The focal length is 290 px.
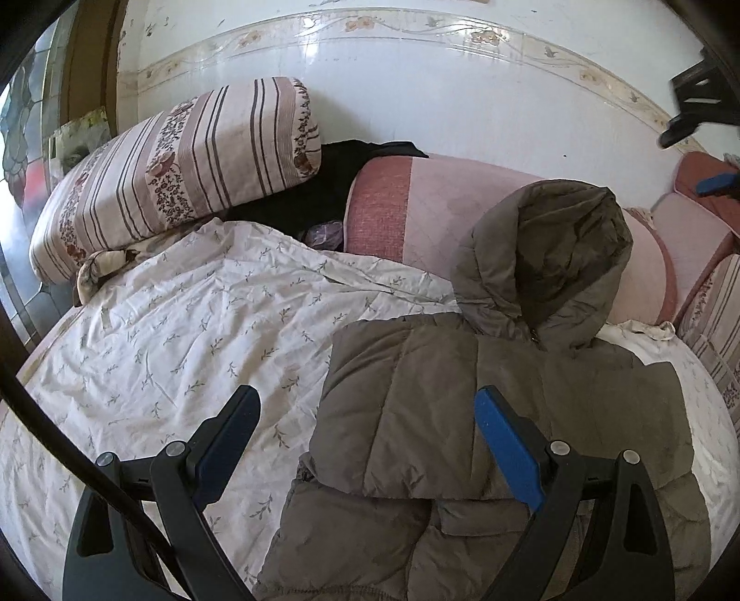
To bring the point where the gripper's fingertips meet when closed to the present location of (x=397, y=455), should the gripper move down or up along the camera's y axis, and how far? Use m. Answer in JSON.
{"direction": "down", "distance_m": 0.069}

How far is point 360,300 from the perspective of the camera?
0.419m

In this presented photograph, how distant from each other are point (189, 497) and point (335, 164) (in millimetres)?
575

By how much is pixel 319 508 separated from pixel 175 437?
160 millimetres

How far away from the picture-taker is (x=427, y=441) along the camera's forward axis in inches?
7.31

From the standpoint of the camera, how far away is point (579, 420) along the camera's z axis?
0.193m

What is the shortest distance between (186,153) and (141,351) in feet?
1.043

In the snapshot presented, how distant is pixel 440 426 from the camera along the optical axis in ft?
0.633

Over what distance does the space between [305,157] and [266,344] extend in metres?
0.307

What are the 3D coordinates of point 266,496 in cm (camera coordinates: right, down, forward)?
(-8.6, 15.9, 19.2)

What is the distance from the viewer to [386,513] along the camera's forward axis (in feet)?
0.545

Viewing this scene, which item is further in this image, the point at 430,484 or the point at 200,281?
the point at 200,281

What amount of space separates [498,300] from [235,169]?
449mm

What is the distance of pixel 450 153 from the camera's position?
0.603 meters

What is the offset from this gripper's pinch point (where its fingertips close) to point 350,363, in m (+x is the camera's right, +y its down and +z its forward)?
(-0.016, 0.015, 0.123)

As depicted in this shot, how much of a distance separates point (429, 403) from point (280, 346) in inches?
7.91

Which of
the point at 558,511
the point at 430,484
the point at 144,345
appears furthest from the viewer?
the point at 144,345

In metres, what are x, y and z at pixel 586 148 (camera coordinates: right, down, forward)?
(0.582, -0.429, 0.499)

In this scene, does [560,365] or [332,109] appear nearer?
[560,365]

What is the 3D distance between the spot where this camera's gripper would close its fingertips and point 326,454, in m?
0.099

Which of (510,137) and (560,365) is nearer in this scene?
(560,365)

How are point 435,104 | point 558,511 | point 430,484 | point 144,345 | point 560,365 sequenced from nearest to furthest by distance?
point 558,511 → point 430,484 → point 560,365 → point 144,345 → point 435,104

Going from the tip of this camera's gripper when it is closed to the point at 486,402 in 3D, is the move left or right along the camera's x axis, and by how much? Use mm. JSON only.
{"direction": "right", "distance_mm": 46}

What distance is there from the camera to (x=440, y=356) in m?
0.252

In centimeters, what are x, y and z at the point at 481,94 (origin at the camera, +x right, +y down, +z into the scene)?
(27.0, -51.3, 49.8)

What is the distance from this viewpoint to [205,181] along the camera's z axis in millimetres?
386

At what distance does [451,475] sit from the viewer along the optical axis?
16.6 cm
